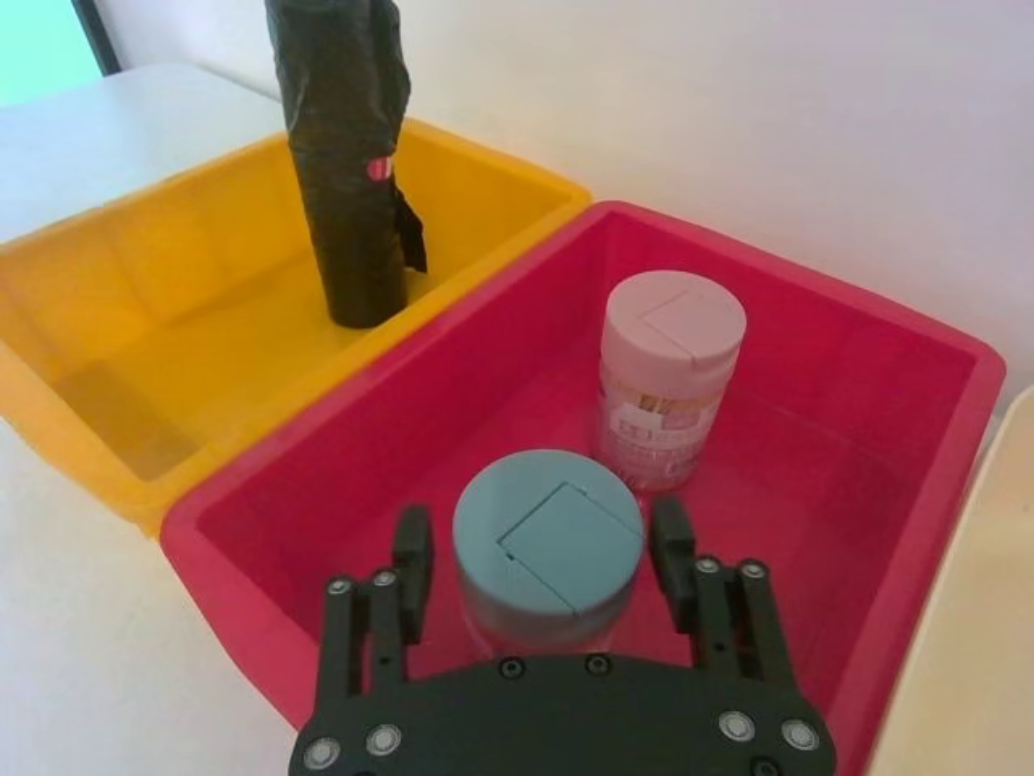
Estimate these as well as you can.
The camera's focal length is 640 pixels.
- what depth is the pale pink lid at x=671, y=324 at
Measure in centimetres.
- 21.7 cm
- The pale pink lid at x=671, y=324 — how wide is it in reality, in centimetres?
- 4.5 cm
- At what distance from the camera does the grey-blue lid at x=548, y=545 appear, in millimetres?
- 155 mm
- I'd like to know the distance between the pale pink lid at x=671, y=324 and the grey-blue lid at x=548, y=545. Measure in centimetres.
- 9.7 cm
